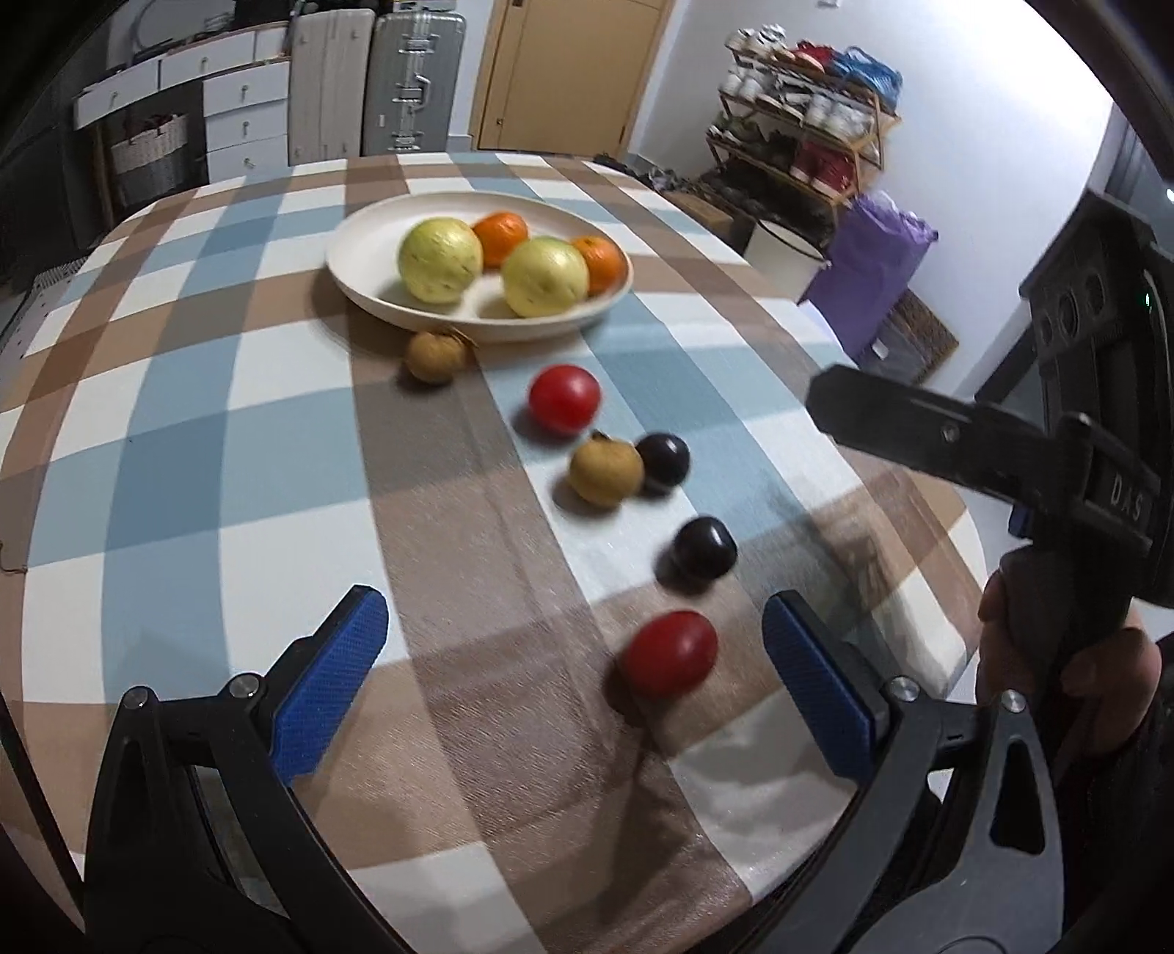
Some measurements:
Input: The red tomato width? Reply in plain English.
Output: About 3.7 cm, judging by the image.
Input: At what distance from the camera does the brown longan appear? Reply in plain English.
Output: The depth is 22.9 cm.
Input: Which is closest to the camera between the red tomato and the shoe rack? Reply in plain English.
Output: That would be the red tomato.
